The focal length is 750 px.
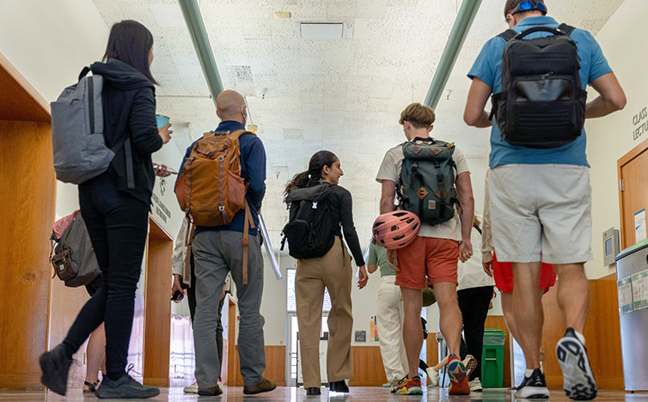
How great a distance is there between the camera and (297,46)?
7.78 meters

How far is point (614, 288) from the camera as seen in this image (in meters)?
6.88

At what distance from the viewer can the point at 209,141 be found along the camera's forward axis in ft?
11.0

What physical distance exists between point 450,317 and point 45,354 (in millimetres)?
1693

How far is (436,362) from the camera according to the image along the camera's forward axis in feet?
42.0

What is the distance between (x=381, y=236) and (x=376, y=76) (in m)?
5.50

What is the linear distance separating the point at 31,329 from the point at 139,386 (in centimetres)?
294

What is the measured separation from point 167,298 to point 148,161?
23.4 ft

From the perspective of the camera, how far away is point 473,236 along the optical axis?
534 cm

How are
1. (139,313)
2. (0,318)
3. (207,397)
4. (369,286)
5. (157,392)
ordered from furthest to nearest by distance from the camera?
(369,286) > (139,313) > (0,318) > (207,397) > (157,392)

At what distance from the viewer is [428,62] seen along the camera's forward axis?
26.6 ft

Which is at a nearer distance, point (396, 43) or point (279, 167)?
point (396, 43)

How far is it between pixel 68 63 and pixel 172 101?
11.2 ft

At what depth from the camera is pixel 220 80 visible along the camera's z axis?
7711mm

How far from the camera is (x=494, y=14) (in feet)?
23.1

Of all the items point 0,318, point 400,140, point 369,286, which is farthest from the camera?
point 369,286

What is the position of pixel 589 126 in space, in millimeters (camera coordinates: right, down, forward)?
(2887, -810, 8162)

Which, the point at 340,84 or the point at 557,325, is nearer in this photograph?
the point at 557,325

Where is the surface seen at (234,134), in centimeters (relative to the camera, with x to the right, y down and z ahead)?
(-41, -30, 342)

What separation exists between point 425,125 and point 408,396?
4.26 ft

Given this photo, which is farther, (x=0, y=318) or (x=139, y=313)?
(x=139, y=313)

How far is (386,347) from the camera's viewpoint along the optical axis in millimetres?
5857

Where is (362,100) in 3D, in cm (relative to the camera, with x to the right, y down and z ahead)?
(47, -123, 927)
